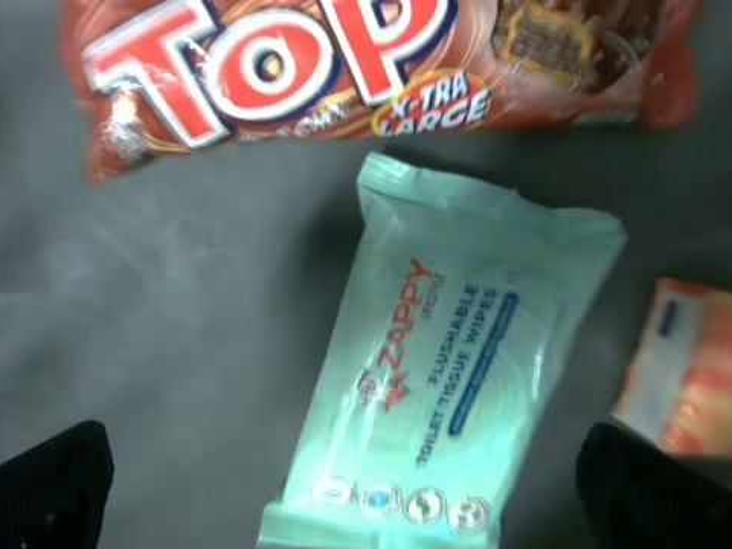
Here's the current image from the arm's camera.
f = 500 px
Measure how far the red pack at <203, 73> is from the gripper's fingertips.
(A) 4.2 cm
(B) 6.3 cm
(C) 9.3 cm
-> (C)
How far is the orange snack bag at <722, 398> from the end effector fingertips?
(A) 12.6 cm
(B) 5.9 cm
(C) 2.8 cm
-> (A)
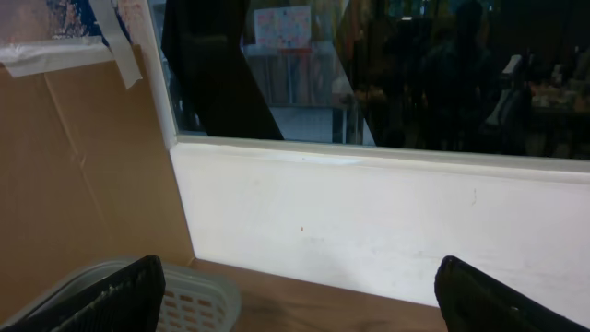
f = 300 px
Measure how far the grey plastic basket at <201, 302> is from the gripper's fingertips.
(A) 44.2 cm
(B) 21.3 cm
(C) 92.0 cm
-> (A)
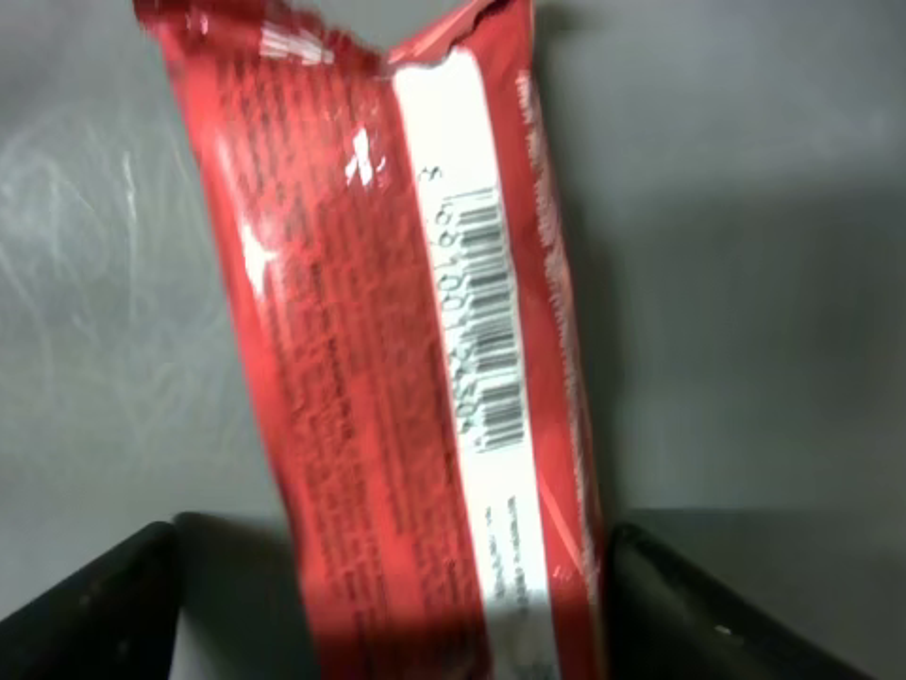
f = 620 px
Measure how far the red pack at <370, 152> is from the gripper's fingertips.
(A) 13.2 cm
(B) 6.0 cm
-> (B)
